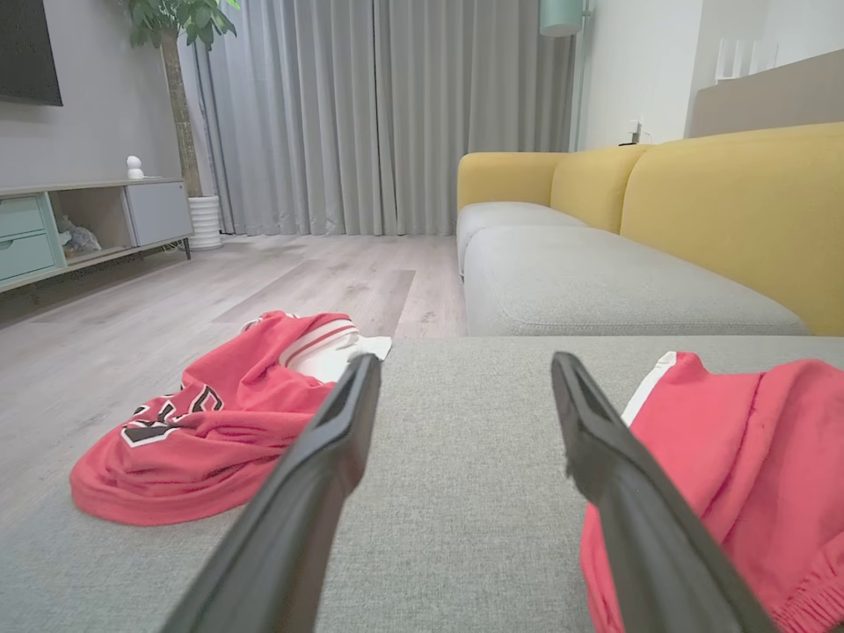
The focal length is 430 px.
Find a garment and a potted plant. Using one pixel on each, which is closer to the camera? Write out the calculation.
Garment: pixel (178, 467), depth ≈ 24.9 cm
Potted plant: pixel (158, 25), depth ≈ 257.6 cm
Compare the depths: 24.9 < 257.6
Closer: garment
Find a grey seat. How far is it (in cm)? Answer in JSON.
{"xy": [560, 280], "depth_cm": 84.9}
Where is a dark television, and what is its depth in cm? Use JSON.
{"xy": [5, 73], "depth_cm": 171.1}
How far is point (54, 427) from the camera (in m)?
0.981
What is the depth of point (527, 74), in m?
3.414
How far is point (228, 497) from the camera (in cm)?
26.1
